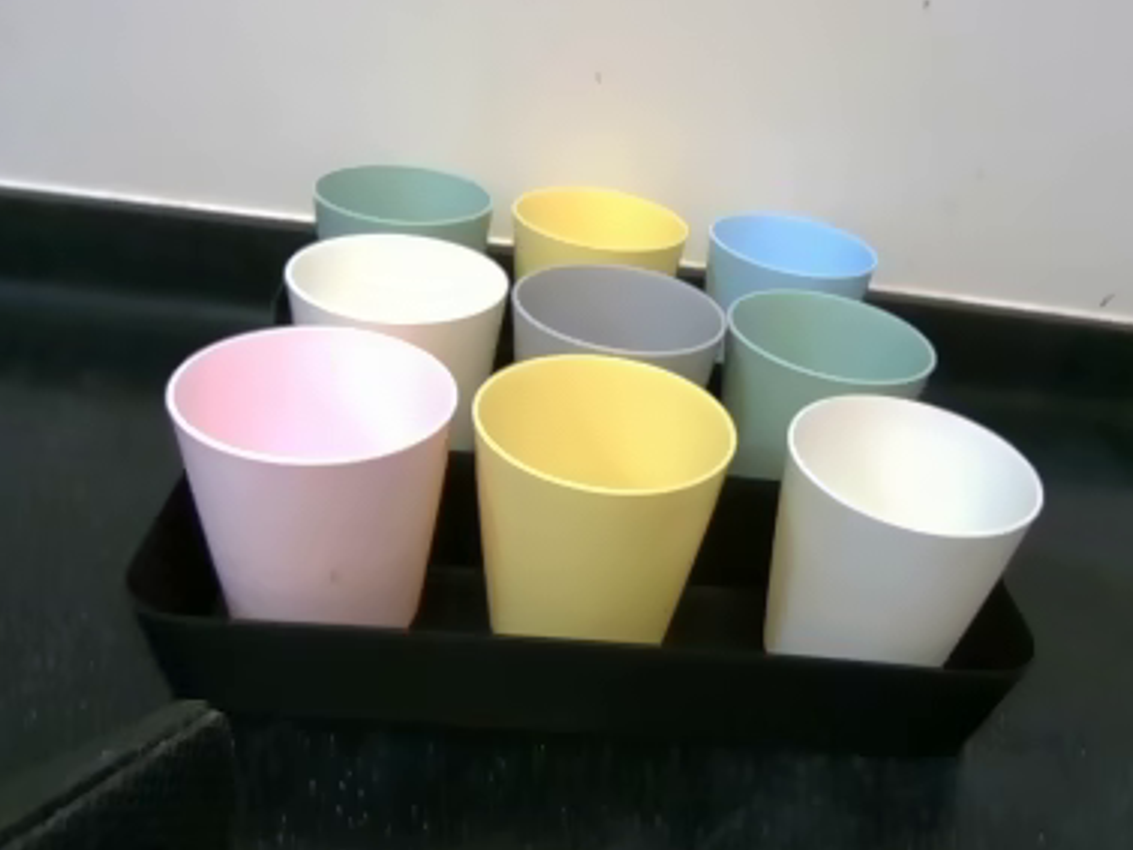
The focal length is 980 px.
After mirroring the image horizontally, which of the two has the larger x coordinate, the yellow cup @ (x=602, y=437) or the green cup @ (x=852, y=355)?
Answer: the yellow cup
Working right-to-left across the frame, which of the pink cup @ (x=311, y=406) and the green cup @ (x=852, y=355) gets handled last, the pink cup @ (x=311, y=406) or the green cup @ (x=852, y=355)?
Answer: the pink cup
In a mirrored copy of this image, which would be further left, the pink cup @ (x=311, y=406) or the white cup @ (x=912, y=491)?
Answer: the white cup
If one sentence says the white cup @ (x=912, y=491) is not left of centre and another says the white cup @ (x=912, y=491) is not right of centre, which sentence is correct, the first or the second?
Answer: the first
